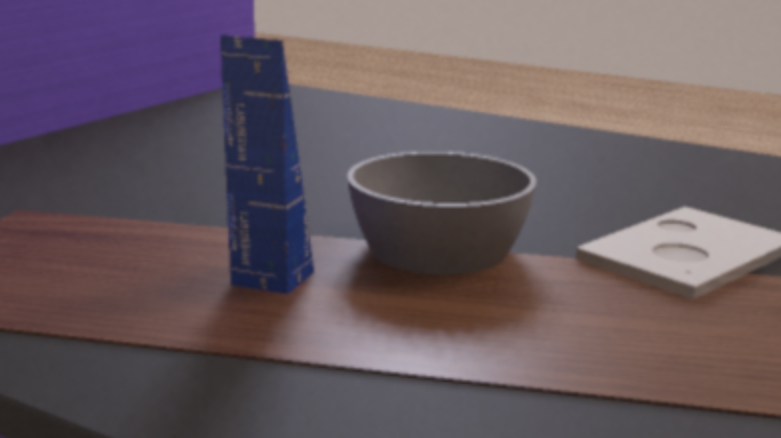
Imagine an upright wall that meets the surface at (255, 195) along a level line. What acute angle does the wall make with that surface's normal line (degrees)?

90

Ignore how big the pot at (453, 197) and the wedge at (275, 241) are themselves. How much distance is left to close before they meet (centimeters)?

4

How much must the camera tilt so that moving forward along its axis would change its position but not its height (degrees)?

19

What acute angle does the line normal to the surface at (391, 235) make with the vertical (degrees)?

72

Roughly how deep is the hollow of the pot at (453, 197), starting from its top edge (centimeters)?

5

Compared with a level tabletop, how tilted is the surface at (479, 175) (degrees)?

79

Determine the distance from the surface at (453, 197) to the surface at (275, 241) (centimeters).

19

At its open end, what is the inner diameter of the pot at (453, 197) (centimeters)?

13

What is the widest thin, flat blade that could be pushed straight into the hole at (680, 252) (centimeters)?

4

